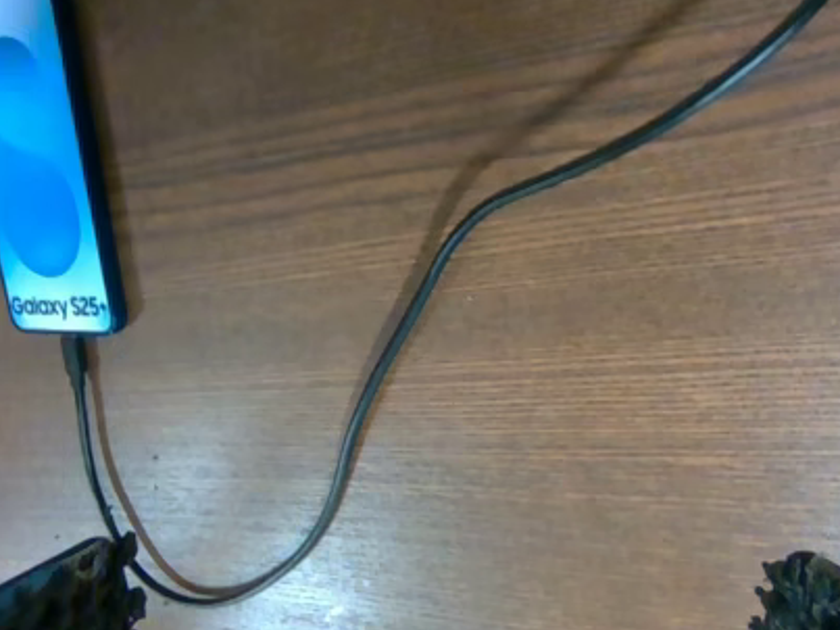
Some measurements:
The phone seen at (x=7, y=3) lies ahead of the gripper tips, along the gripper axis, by 9.6 in.
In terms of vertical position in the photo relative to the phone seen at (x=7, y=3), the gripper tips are further down.
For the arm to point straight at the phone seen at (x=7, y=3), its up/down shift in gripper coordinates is 3.2 in up.
